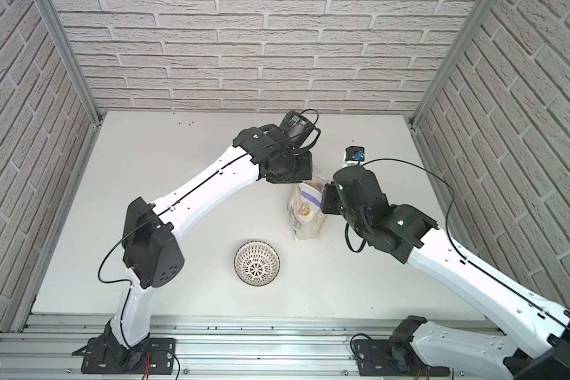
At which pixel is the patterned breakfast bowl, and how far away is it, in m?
(257, 263), 0.879 m
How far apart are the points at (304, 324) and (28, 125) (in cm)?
102.9
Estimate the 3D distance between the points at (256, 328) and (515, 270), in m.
0.646
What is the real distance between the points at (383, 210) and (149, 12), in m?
0.798
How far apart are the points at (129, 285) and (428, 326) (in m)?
0.569
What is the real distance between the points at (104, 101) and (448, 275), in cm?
113.2
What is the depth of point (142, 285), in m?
0.524
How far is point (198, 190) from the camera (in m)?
0.522
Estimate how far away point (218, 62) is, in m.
1.083
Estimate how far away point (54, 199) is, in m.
1.002
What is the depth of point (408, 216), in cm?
54.2
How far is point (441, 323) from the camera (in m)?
0.637
